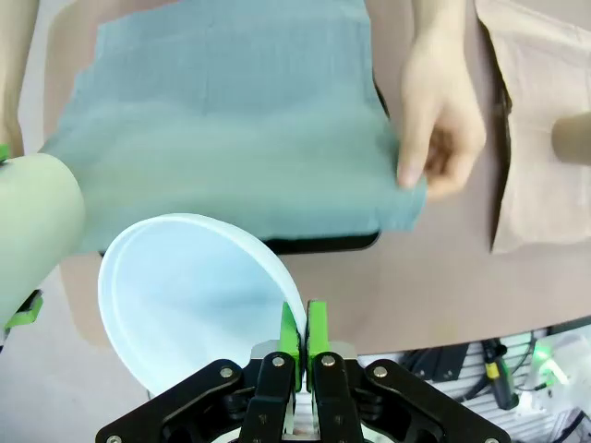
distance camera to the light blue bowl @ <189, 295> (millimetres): 163
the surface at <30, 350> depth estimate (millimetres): 1098
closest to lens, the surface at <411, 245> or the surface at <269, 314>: surface at <269, 314>
